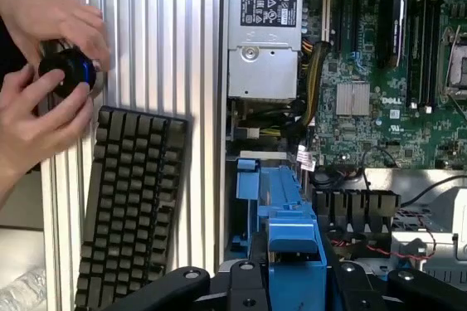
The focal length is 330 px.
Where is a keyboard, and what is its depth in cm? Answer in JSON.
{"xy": [124, 205], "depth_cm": 45.5}
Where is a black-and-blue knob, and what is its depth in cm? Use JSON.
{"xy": [65, 73], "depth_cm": 42.2}
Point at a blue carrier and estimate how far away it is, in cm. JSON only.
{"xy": [294, 272], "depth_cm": 11.5}
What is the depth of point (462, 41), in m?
0.438
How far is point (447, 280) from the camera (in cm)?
38.1
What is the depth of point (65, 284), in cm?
49.7
